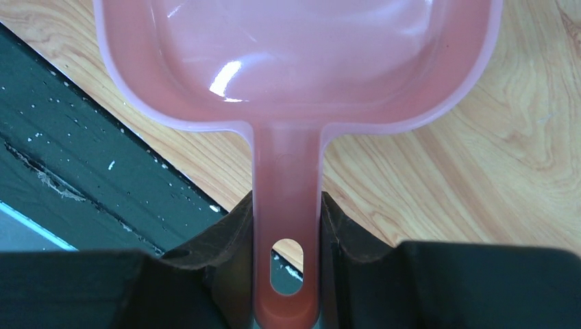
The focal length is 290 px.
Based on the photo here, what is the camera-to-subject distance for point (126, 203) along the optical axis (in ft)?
0.659

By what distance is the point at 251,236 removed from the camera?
112 mm

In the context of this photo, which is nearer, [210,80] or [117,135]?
[210,80]

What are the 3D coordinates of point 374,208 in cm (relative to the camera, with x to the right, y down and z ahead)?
(5.5, 2.9, 18.6)

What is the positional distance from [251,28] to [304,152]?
0.205ft

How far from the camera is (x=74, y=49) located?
155 millimetres

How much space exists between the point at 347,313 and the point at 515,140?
143 millimetres

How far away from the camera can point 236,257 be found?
8.6 centimetres

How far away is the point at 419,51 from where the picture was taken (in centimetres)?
12.9

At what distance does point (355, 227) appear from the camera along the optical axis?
9.6 cm

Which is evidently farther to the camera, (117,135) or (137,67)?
(117,135)

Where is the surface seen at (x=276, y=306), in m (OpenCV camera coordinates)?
(-0.004, 0.055, 0.112)

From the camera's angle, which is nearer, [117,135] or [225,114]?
[225,114]

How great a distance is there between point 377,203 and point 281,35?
0.114 meters

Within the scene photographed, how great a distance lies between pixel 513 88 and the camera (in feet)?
0.467

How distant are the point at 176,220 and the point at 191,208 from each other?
1.6 cm

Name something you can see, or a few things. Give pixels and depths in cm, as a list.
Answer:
- pan (294, 62): 13.3 cm
- black base strip (68, 137): 18.0 cm

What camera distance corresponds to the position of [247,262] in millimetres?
105
